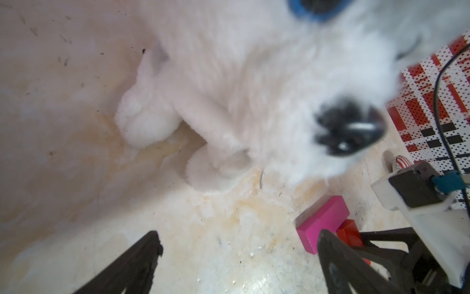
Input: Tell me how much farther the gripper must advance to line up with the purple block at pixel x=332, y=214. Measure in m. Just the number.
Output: 0.100
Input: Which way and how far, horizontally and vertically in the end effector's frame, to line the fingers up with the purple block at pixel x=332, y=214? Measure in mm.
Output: right 132 / down 95
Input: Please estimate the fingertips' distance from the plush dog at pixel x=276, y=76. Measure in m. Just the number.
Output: 0.087
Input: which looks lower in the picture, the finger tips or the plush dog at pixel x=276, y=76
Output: the finger tips
